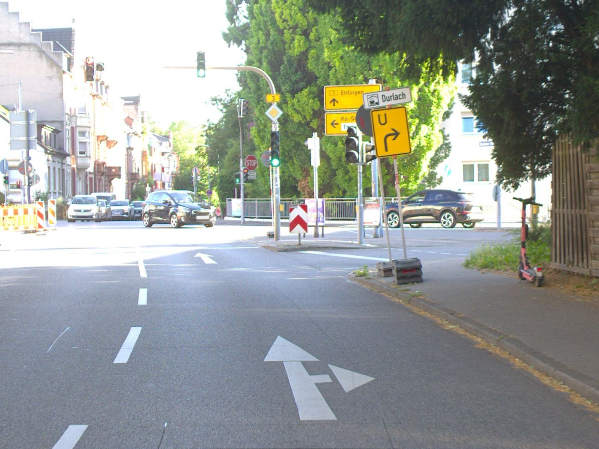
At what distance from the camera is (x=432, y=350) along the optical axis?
1150 cm

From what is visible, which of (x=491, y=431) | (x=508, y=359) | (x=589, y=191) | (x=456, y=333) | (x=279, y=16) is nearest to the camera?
(x=491, y=431)

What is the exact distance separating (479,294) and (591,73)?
410 cm

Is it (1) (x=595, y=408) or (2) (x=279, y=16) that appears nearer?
(1) (x=595, y=408)

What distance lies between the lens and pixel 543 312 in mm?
13479

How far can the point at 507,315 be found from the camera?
13414 mm

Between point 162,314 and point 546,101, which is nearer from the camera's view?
point 162,314

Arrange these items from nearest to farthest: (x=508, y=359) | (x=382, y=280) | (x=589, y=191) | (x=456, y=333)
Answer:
(x=508, y=359) → (x=456, y=333) → (x=589, y=191) → (x=382, y=280)

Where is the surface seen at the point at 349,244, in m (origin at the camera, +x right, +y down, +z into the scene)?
(1.18, 0.46, 30.54)

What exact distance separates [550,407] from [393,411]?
1.06 m

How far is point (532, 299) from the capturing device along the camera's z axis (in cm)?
1467

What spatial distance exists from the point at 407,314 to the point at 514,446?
7.09m

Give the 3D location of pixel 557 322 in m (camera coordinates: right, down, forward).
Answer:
(2.52, 0.95, 12.58)

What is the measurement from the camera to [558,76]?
2122cm

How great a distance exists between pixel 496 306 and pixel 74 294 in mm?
5829

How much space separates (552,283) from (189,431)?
9.68 m

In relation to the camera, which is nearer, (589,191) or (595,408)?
(595,408)

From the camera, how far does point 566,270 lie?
17950mm

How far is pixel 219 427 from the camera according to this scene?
308 inches

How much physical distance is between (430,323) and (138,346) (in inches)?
135

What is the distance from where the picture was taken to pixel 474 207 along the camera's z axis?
53.0m

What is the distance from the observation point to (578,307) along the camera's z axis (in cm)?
1359

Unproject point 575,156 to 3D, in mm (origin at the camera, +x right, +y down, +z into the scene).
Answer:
(3871, -944, 18052)
